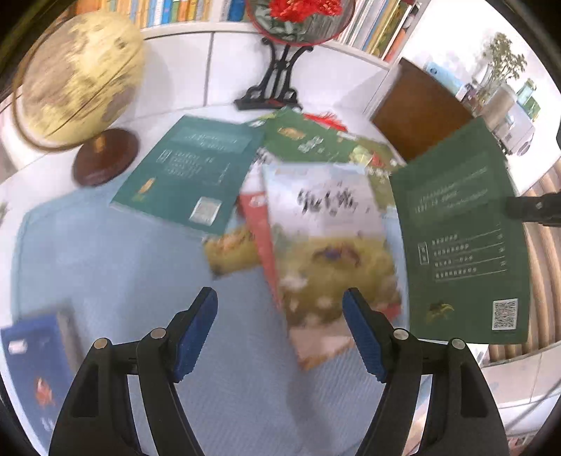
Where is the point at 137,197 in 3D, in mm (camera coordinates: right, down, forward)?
(-188, -49, 242)

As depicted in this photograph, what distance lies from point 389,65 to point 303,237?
0.582 meters

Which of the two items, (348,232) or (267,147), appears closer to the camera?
(348,232)

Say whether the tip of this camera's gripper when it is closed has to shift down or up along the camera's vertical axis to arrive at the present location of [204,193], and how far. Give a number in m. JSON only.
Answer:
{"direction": "up", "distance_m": 0.088}

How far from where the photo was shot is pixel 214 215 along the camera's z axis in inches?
10.12

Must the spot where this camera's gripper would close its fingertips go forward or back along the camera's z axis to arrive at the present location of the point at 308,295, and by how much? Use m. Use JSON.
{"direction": "forward", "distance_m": 0.109}

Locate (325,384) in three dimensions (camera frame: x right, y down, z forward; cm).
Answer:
(5.5, 17.4, 20.2)

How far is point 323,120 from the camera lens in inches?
17.93

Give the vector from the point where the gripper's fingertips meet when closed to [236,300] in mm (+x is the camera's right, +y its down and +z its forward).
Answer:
(-45, 38, 94)

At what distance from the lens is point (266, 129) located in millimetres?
373

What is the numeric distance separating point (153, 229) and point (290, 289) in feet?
0.593

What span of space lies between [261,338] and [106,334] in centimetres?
17.9

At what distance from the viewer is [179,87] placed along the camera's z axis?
0.320m

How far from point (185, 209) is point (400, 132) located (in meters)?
0.619

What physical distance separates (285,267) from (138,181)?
23.5 centimetres

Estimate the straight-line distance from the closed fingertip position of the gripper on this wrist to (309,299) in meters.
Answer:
0.121

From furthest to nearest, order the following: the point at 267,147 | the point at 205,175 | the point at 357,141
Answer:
1. the point at 357,141
2. the point at 267,147
3. the point at 205,175

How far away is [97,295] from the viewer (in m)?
0.178

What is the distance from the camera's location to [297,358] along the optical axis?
21.0 cm

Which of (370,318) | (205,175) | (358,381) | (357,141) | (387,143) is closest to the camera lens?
(370,318)

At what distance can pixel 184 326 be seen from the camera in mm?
74

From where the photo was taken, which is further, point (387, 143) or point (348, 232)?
point (387, 143)

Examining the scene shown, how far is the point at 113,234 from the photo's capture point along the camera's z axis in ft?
0.704

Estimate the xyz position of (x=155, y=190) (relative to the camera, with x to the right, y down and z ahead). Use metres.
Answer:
(-0.165, -0.058, 0.252)

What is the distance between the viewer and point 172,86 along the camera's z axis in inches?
12.24

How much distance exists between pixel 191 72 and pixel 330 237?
394 millimetres

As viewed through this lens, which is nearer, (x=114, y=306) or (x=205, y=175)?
(x=114, y=306)
